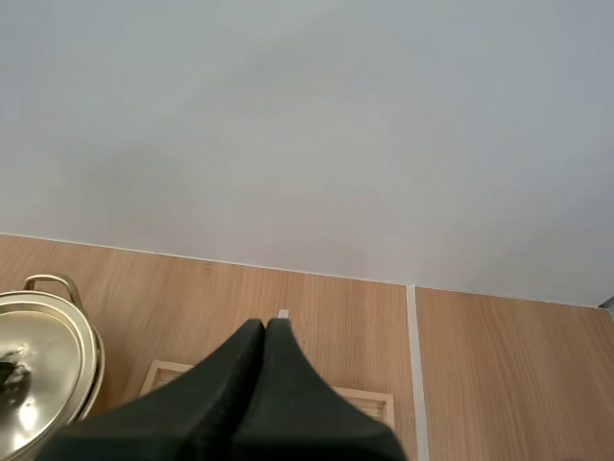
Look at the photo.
camera proximity the spot at pixel column 546, row 45 vs the lid located at column 43, row 371: spot at pixel column 546, row 45
depth reading for the spot at pixel column 290, row 17 (cm): 25.4
3D distance between the lid located at column 43, row 371 and the spot at pixel column 392, row 284 (cm): 39.6
closer to viewer the spot at pixel column 276, row 26 vs the spot at pixel column 110, row 201: spot at pixel column 276, row 26
the spot at pixel column 471, row 83 depth estimate (cm): 27.6
the spot at pixel column 546, row 45 to the spot at pixel column 110, row 201 dist (cm): 44.2
depth at the spot at pixel column 168, row 28 (cm): 26.8
point-to-point distance the spot at pixel column 168, row 28–the spot at pixel column 290, row 17 (cm): 9.0
